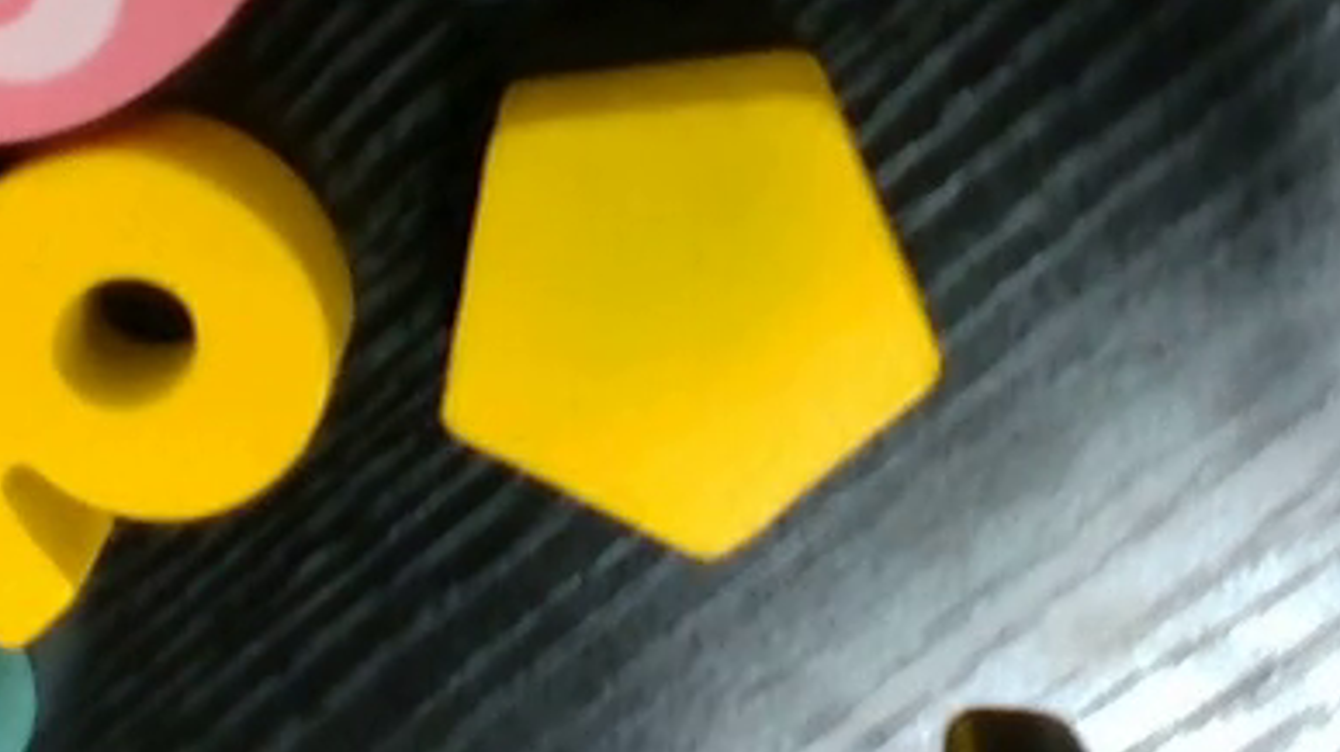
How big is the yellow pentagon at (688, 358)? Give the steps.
True size ≈ 3.6 cm
Endpoints: (656, 66), (711, 555)
Size in the image = √((711 - 656)² + (555 - 66)²) = 492 px
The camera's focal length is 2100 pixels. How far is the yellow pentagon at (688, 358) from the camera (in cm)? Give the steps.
Depth = focal length · true size / size in the image = 2100 · 3.6 / 492 = 15.4 cm
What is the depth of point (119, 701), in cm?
17.2
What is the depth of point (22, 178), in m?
0.145
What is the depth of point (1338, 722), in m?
0.173
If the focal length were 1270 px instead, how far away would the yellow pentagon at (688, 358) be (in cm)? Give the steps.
Depth = focal length · true size / size in the image = 1270 · 3.6 / 492 = 9.3 cm
